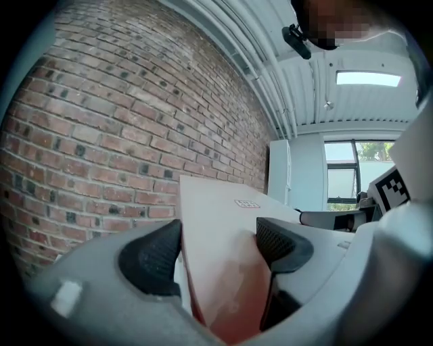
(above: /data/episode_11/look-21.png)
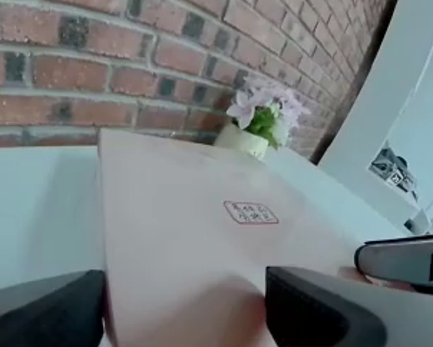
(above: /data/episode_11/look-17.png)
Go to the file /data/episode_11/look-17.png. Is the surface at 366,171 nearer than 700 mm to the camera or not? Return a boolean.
False
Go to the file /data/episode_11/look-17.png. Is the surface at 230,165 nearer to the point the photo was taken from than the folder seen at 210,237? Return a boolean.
False
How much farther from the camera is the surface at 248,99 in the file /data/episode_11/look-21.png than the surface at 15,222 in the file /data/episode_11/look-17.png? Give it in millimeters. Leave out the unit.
892
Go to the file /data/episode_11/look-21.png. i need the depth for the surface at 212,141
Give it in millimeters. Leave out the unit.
621
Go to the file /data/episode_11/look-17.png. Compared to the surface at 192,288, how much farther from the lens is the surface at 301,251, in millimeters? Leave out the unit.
45
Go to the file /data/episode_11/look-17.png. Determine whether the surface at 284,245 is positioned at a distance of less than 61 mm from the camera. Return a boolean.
False
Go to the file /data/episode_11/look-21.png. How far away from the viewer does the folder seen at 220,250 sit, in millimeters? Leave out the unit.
70
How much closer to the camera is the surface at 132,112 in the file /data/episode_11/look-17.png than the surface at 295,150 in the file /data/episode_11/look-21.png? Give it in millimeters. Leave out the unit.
1787
